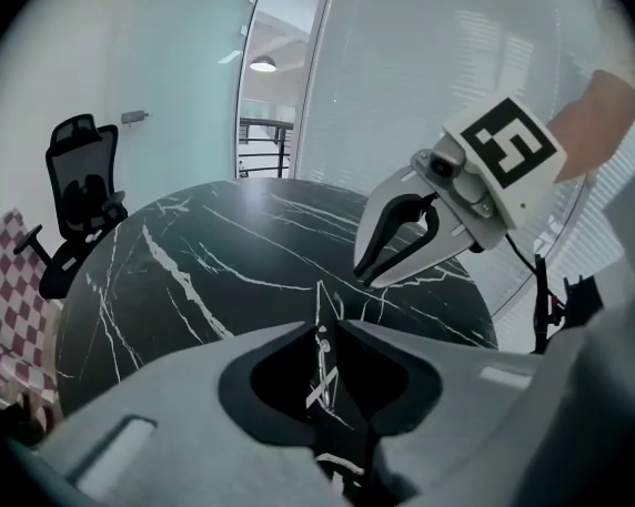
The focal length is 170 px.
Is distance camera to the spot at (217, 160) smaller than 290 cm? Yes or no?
Yes.

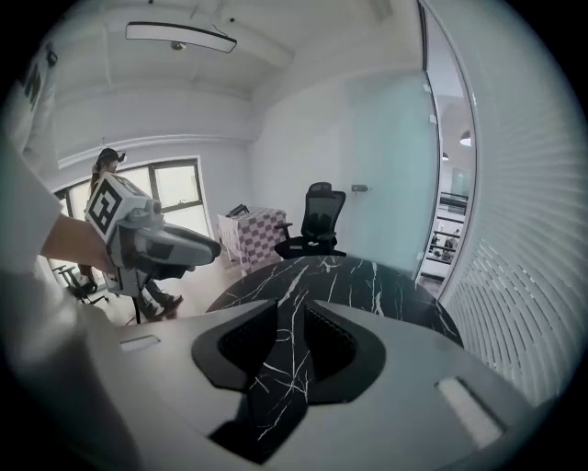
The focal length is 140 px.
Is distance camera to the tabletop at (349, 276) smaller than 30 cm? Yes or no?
No.

